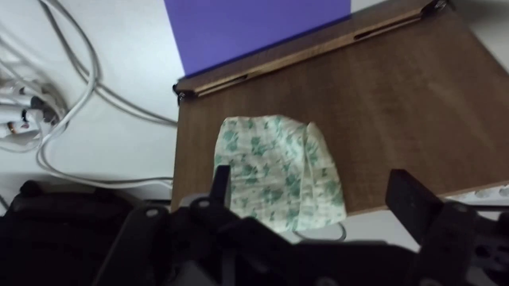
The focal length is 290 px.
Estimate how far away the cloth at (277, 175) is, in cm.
33.7
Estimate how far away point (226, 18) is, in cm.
42.2
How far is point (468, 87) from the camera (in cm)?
30.4
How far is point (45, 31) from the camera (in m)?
0.448
